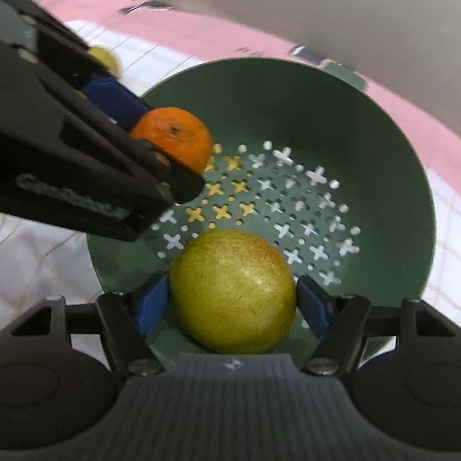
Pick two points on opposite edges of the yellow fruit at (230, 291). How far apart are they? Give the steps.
Actual size: about 5.4 cm
Endpoints: (170, 291), (295, 291)
Apparent size = 295 - 170 = 125 px
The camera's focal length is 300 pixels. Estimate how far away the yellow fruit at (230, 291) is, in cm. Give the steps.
Distance from the camera = focal length * actual size / apparent size = 300 * 5.4 / 125 = 13.0 cm
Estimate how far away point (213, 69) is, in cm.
17.3
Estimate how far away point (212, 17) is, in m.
0.39
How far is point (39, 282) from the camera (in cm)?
18.7
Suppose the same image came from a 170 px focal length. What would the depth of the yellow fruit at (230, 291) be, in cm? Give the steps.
Distance from the camera = focal length * actual size / apparent size = 170 * 5.4 / 125 = 7.3 cm
